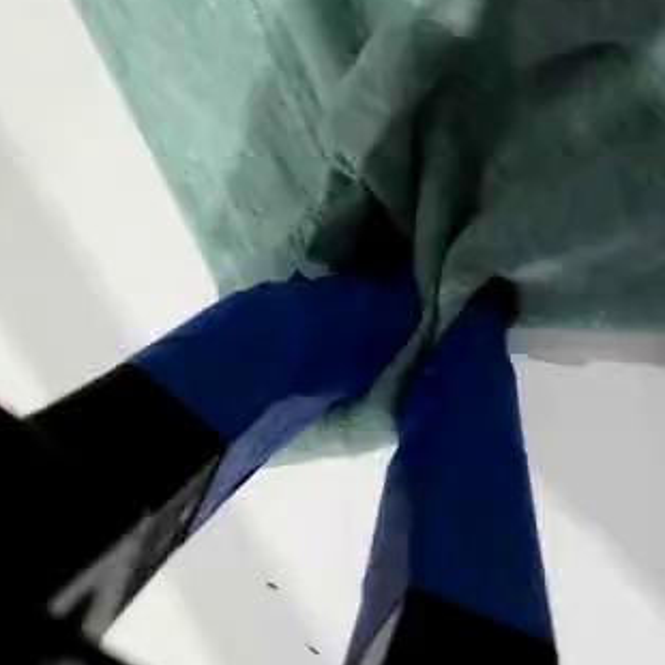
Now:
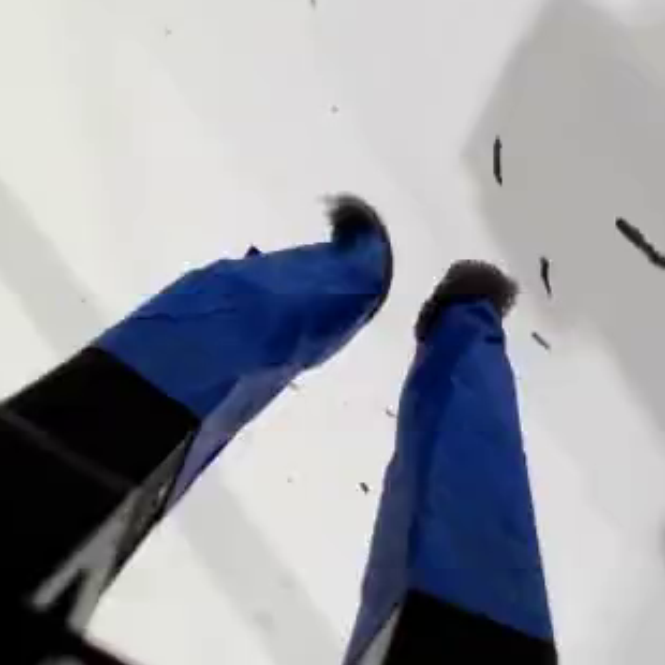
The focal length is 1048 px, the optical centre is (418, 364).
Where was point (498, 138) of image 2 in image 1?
out of view
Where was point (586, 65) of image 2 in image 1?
out of view
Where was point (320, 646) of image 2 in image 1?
out of view
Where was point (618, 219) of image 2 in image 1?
out of view
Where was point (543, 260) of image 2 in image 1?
out of view
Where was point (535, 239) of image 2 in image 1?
out of view
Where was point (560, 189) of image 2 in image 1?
out of view
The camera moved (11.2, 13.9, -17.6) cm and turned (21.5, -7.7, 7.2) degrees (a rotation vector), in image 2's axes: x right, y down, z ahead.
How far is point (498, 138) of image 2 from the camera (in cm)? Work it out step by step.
Same point in image 1: out of view, so can't triangulate
Depth by eye ≈ 25.3 cm
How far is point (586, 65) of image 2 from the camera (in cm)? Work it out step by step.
Same point in image 1: out of view, so can't triangulate
Depth by eye ≈ 23.6 cm
